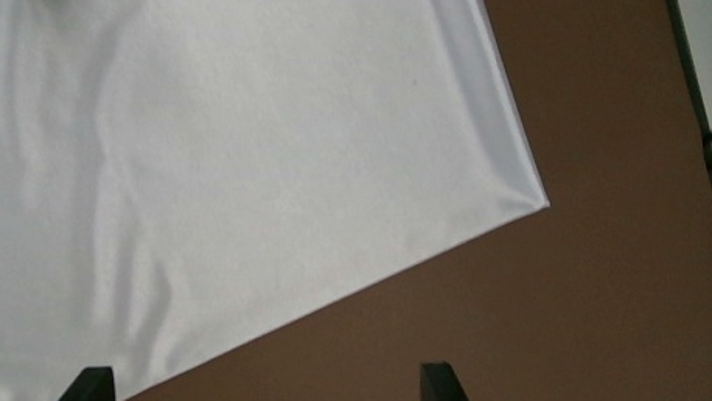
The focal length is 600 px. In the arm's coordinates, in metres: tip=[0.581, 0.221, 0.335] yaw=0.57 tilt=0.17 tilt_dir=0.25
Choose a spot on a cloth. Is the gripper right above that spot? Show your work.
Cloth: pixel (126, 149)
Where the gripper would land: (225, 166)
Offset right in the image: about -0.078 m
Offset up in the image: about 0.018 m
Image right, in the arm's axes = (cos(yaw), sin(yaw)) = (cos(0.57), sin(0.57)) = (0.842, 0.540)
Image up, in the arm's axes = (-sin(yaw), cos(yaw)) = (-0.540, 0.842)
Move = offset right * image right + offset up * image up = -0.078 * (0.842, 0.540) + 0.018 * (-0.540, 0.842) = (-0.075, -0.027) m
Target = tip + move = (0.581, 0.221) + (-0.075, -0.027) = (0.506, 0.194) m
Length of the move = sqrt((-0.075)^2 + (-0.027)^2) = 0.080 m
Lined up (within 0.02 m)? 0.080 >= 0.02, so no
